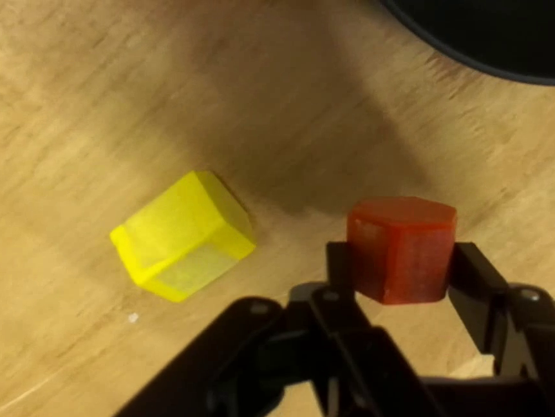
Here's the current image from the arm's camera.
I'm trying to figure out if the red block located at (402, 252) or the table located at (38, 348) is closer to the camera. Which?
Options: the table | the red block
the red block
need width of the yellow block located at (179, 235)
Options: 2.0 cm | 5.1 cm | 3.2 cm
5.1 cm
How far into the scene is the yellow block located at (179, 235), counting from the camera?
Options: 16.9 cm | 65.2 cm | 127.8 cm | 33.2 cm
16.9 cm
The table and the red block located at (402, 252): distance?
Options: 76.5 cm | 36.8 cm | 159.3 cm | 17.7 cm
17.7 cm
